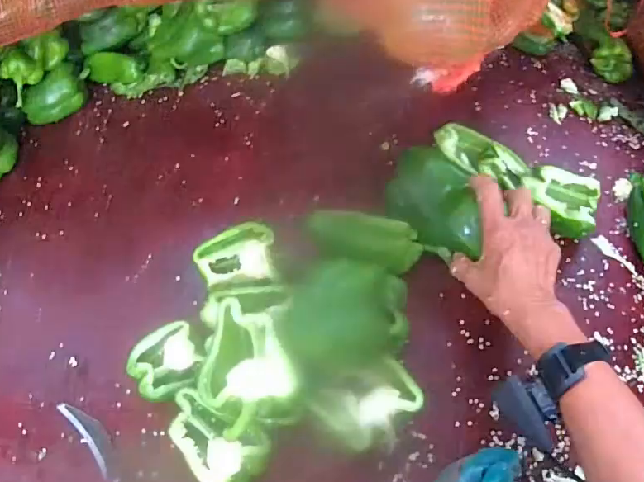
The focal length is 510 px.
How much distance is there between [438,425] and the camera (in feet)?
1.465

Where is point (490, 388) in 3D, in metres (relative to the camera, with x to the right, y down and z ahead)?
(0.164, 0.140, 0.460)

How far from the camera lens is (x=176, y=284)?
0.537m

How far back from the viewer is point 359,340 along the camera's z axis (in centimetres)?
42.8

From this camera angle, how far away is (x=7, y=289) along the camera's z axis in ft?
1.823

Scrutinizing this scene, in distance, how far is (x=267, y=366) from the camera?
0.411m

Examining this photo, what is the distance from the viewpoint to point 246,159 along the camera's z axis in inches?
24.53

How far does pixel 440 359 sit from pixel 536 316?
124 mm

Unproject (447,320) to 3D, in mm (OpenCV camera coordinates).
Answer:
(127, 80, 503)

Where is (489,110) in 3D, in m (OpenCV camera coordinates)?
(0.221, -0.181, 0.643)

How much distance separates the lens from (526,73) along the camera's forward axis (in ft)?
2.241

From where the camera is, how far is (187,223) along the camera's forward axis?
22.84 inches

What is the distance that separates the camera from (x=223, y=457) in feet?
1.352

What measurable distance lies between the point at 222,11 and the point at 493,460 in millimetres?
615

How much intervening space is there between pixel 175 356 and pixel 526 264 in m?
0.340
